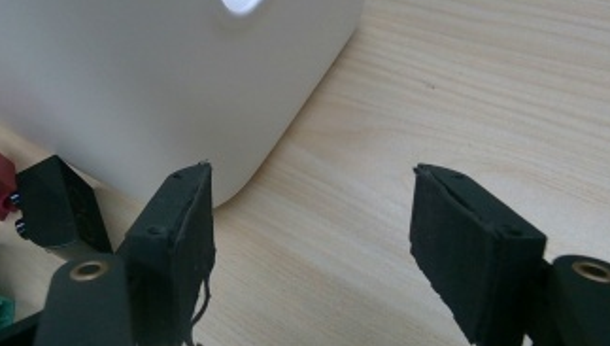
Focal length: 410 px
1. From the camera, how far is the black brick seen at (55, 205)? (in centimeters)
15.7
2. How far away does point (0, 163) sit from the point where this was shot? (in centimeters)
19.5
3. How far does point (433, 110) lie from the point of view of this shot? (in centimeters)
20.4
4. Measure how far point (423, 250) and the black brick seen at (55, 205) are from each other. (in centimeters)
14.1
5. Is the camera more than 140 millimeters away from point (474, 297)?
No.
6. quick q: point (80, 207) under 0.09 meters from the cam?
No.
